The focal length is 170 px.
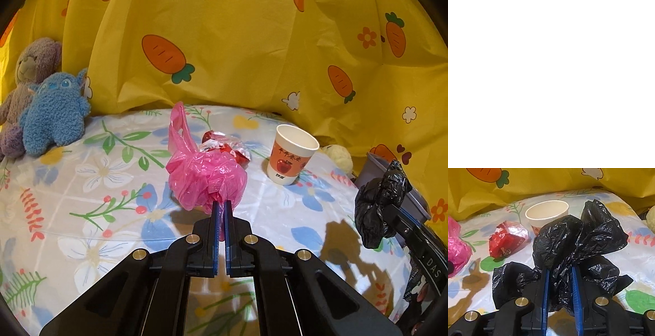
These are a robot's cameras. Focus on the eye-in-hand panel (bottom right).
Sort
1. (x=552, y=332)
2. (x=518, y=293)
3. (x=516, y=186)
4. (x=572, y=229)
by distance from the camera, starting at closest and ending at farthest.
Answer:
(x=572, y=229)
(x=518, y=293)
(x=552, y=332)
(x=516, y=186)

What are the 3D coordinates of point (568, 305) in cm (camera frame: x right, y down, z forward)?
(1.2, 3.9, 11.6)

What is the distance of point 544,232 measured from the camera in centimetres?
11.5

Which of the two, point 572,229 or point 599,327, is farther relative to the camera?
point 572,229

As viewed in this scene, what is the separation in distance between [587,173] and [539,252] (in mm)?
360

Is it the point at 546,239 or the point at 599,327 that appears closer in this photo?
the point at 599,327

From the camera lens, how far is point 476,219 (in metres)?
0.50

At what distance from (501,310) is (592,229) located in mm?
78

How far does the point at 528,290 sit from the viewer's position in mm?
93

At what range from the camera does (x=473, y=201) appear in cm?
49.1

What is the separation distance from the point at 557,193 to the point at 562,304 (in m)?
0.41

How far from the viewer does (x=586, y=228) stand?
113 millimetres

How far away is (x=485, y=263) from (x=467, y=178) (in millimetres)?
336

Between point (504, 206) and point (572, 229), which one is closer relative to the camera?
point (572, 229)

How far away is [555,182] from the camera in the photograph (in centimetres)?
44.7

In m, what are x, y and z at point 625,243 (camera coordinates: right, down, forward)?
(0.051, -0.005, 0.107)

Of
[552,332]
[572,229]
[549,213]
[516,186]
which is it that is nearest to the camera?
[572,229]

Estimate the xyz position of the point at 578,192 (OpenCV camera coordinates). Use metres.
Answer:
(0.078, -0.171, 0.458)

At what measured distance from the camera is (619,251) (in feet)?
0.85

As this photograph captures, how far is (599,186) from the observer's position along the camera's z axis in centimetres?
45.4

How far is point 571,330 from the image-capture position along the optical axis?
17.7 cm

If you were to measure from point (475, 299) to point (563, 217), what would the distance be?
208mm

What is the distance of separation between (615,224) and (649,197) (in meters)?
0.46
